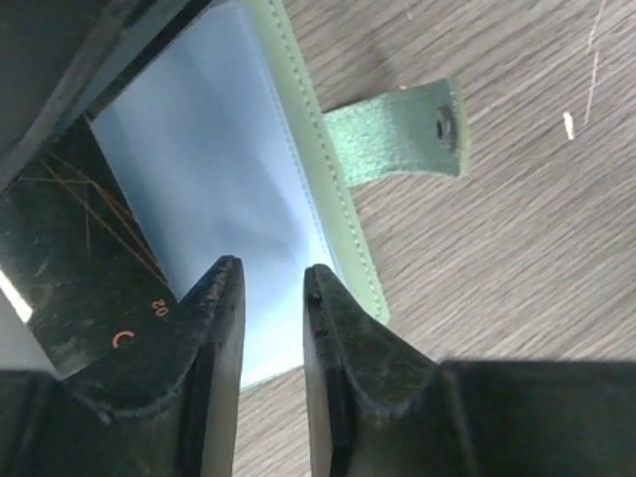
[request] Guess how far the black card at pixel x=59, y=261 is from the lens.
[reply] about 15.3 cm
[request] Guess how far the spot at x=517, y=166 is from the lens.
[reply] about 18.6 cm
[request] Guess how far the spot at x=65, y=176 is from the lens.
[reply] about 14.9 cm
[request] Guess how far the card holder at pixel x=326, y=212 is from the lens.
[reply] about 16.8 cm
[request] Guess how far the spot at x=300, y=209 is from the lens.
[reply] about 16.5 cm
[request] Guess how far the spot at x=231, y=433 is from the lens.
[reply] about 11.5 cm
